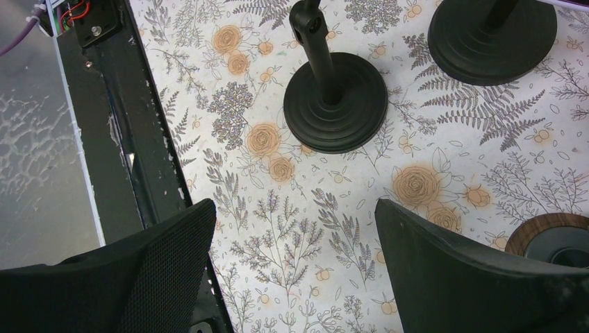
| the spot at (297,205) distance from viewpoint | 0.32 m |
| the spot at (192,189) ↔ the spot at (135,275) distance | 0.29 m |
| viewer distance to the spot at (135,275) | 0.08 m |
